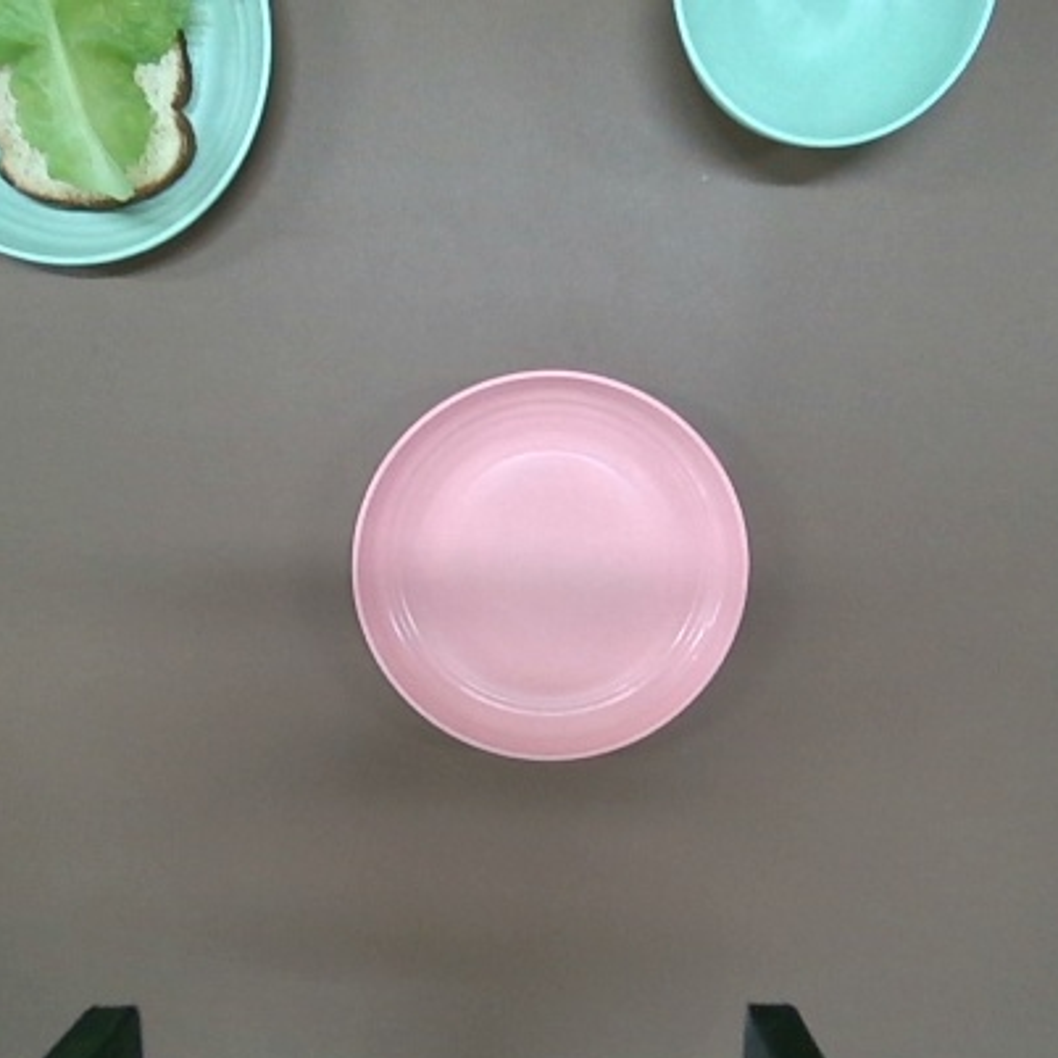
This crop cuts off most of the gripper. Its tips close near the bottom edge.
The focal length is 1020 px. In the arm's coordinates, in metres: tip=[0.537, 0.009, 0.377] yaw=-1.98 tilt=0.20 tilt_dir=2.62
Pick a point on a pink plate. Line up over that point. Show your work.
Pink plate: at (551, 546)
Spot straight below the gripper: (505, 553)
Gap right in the picture ≈ 0.023 m
Gap up in the picture ≈ 0.004 m
Picture right, in the arm's axes = (cos(yaw), sin(yaw)) = (cos(-1.98), sin(-1.98)) = (-0.398, -0.917)
Picture up, in the arm's axes = (-sin(yaw), cos(yaw)) = (0.917, -0.398)
Move = gap right * picture right + gap up * picture up = 0.023 * (-0.398, -0.917) + 0.004 * (0.917, -0.398) = (-0.005, -0.023) m
Target = tip + move = (0.537, 0.009) + (-0.005, -0.023) = (0.532, -0.014) m
Length of the move = sqrt((-0.005)^2 + (-0.023)^2) = 0.024 m
Lined up before the move (within 0.02 m)? 0.024 >= 0.02, so no
